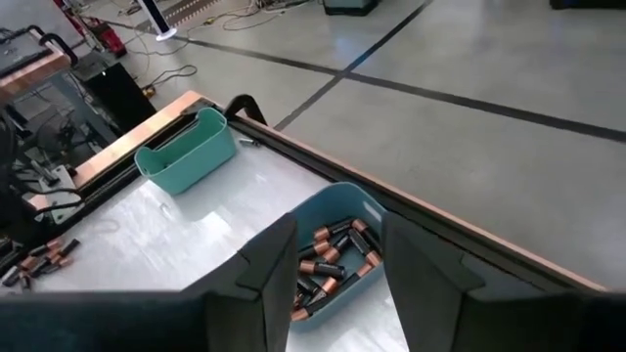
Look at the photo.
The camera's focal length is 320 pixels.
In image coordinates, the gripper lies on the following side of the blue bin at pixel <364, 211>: left.
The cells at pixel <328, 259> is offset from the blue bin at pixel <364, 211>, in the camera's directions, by 4.2 cm to the left, 5.1 cm down and 1.2 cm back.
